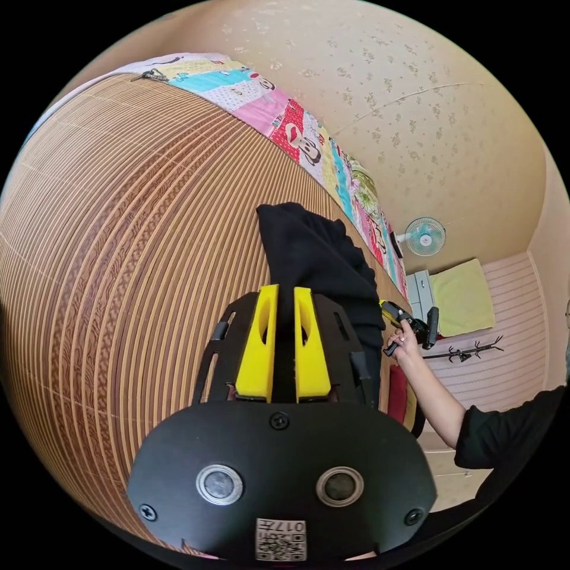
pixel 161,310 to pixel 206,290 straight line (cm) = 5.2
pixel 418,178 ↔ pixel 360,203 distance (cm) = 80.0
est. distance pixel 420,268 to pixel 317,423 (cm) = 288.9
